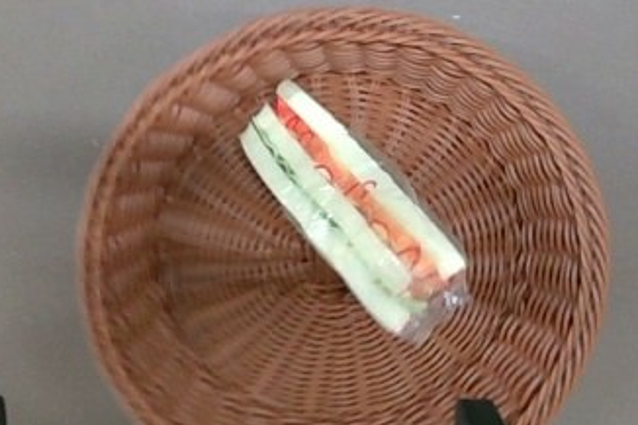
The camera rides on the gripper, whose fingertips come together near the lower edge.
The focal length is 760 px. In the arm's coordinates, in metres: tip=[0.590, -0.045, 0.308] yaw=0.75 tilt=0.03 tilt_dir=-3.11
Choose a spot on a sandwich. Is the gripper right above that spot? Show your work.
Sandwich: pixel (351, 208)
Going straight down, the gripper lands at: (278, 203)
Error right in the picture ≈ 0.036 m
Error up in the picture ≈ 0.002 m
Picture right, in the arm's axes = (cos(yaw), sin(yaw)) = (cos(0.75), sin(0.75)) = (0.732, 0.682)
Picture up, in the arm's axes = (-sin(yaw), cos(yaw)) = (-0.682, 0.732)
Move = error right × picture right + error up × picture up = 0.036 × (0.732, 0.682) + 0.002 × (-0.682, 0.732) = (0.025, 0.026) m
New position = tip + move = (0.590, -0.045) + (0.025, 0.026) = (0.615, -0.019) m
Distance to move = √(0.025² + 0.026²) = 0.036 m
Lined up (within 0.02 m)? 0.036 ≥ 0.02, so no
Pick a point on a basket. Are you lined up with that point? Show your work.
Basket: pixel (173, 335)
Going straight down, the gripper lands at: (278, 203)
Error right in the picture ≈ -0.069 m
Error up in the picture ≈ -0.094 m
Picture right, in the arm's axes = (cos(yaw), sin(yaw)) = (cos(0.75), sin(0.75)) = (0.732, 0.682)
Picture up, in the arm's axes = (-sin(yaw), cos(yaw)) = (-0.682, 0.732)
Move = error right × picture right + error up × picture up = -0.069 × (0.732, 0.682) + (-0.094) × (-0.682, 0.732) = (0.014, -0.116) m
New position = tip + move = (0.590, -0.045) + (0.014, -0.116) = (0.604, -0.161) m
Distance to move = √(0.014² + (-0.116)²) = 0.117 m
Lined up (within 0.02 m)? 0.117 ≥ 0.02, so no
